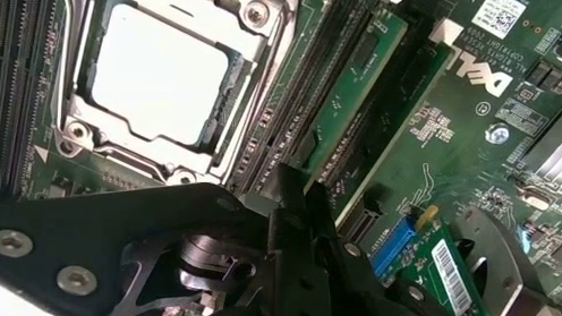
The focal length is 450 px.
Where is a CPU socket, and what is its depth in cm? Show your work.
Position in the image: (179, 43)
Opposite edges: (64, 47), (272, 82)
Size in pixels = sqrt((272 - 64)**2 + (82 - 47)**2) = 211 px
Actual size ~ 7.7 cm
Depth = focal length * actual size / size in pixels = 450 * 7.7 / 211 = 16.4 cm
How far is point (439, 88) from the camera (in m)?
0.160
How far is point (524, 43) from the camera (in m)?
0.149
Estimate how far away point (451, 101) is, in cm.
16.2
